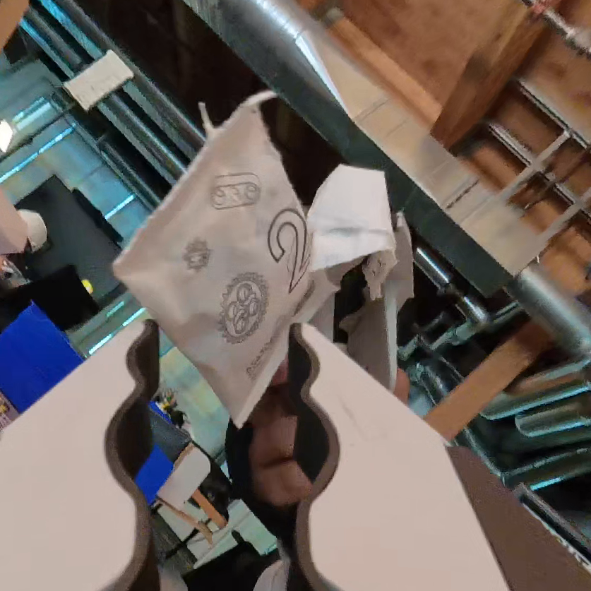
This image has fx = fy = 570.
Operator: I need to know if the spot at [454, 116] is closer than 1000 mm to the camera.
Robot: No
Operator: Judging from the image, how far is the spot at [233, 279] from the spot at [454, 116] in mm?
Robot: 3456
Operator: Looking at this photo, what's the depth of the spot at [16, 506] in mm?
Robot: 73
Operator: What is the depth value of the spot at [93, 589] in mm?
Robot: 62
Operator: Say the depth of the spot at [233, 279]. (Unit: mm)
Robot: 140
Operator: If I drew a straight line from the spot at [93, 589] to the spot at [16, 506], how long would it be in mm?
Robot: 20
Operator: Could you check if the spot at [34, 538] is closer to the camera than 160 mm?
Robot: Yes
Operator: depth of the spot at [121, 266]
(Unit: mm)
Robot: 120
